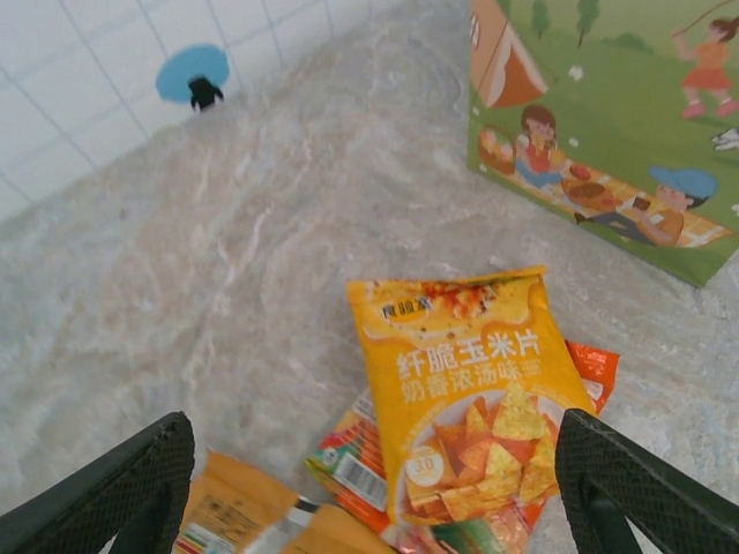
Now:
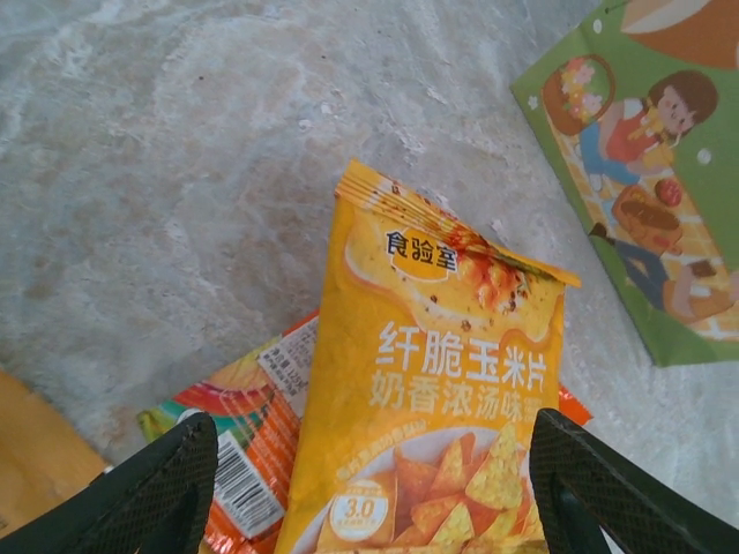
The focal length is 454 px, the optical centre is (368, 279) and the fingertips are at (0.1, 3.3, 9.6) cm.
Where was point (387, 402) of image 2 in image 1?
[415, 398]
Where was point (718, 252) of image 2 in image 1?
[636, 188]
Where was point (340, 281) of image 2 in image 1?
[366, 345]
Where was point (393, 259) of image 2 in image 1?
[390, 320]
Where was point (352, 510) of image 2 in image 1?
[420, 467]
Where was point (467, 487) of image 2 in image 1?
[492, 431]
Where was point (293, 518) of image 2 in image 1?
[390, 483]
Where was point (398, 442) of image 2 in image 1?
[432, 418]
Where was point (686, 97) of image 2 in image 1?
[538, 119]
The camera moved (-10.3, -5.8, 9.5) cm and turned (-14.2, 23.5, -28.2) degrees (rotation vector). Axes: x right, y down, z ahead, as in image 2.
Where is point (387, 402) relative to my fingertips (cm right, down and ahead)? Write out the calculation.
In image 1: (415, 398)
Lens distortion: small
Without the rotation = (415, 398) rotated by (14.2, -23.5, 28.2) degrees = (195, 251)
Shift in x = 195 - 387 = -192 px
Pixels from centre = 195 - 368 = -173 px
Depth = (focal length * move right - pixels from centre * move ahead) / shift = (454 * (-10.3) - (-173) * 9.5) / (-192) = (-4676.2 - (-1643.5)) / (-192) = -3032.7 / (-192) = 15.8 cm
Right of the camera = (x - centre x) * depth / focal length = (387 - 368) * 15.8 / 454 = 0.7 cm
Down from the camera = (y - centre y) * depth / focal length = (402 - 279) * 15.8 / 454 = 4.3 cm
From the fingertips = (right, down, depth) - fingertips = (0.7, 4.3, 15.8) - (0.1, 3.3, 9.6) = (0.6, 1.0, 6.2) cm
Would closing now pinch that exact spot? no
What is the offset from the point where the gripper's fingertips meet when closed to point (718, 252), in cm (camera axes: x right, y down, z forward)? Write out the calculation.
In image 1: (636, 188)
Lens distortion: small
Without the rotation = (636, 188) rotated by (14.2, -23.5, 28.2) degrees = (471, 175)
Shift in x = 471 - 718 = -247 px
Pixels from centre = 471 - 368 = 103 px
Depth = (focal length * move right - pixels from centre * move ahead) / shift = (454 * (-10.3) - 103 * 9.5) / (-247) = (-4676.2 - 978.5) / (-247) = -5654.7 / (-247) = 22.9 cm
Right of the camera: about 17.9 cm
Down from the camera: about -1.4 cm
From the fingertips = (right, down, depth) - fingertips = (17.9, -1.4, 22.9) - (0.1, 3.3, 9.6) = (17.8, -4.7, 13.3) cm
Would closing now pinch that exact spot? no
